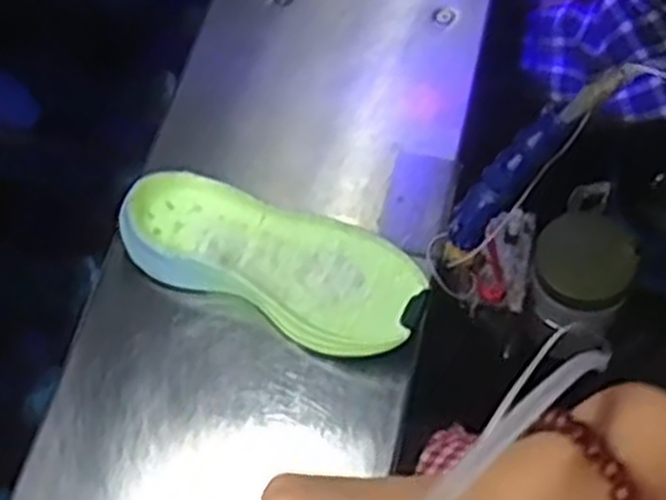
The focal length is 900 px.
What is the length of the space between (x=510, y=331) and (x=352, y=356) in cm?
19.3

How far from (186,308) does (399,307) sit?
6.20 inches

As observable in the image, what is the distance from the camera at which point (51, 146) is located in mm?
791

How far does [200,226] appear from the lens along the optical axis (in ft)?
2.146

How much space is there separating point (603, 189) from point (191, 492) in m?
0.389

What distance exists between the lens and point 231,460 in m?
0.589

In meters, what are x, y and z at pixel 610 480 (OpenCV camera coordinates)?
(0.087, 0.072, 0.285)

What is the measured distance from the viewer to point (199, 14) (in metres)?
0.862

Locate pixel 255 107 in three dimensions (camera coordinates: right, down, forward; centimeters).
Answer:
(-6.2, -11.3, 72.2)

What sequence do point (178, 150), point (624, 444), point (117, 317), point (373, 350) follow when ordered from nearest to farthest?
point (624, 444)
point (373, 350)
point (117, 317)
point (178, 150)

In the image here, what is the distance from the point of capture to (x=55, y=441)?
613mm

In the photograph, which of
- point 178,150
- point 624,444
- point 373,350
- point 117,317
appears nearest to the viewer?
point 624,444

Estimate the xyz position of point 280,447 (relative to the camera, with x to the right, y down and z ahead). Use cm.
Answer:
(-3.5, 12.9, 59.0)

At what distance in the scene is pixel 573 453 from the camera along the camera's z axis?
291mm

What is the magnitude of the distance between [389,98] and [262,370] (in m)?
0.255

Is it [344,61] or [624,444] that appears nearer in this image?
[624,444]

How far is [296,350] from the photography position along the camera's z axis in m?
0.626

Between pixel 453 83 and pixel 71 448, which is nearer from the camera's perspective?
pixel 71 448

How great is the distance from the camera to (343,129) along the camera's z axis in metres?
0.725

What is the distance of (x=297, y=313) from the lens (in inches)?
24.23

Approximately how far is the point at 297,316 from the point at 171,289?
101mm

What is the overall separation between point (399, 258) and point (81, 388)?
0.782 feet

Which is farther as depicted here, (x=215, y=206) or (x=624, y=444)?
(x=215, y=206)
